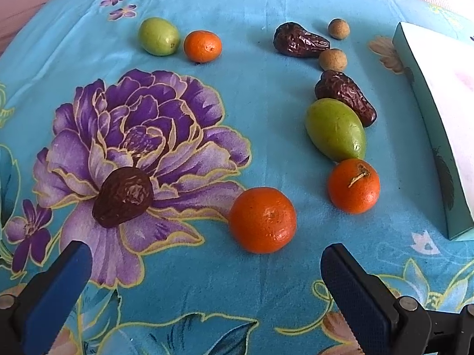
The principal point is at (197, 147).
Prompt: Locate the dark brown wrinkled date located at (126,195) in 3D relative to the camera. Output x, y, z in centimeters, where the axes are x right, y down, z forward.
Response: (-4.7, 1.9, 15.9)

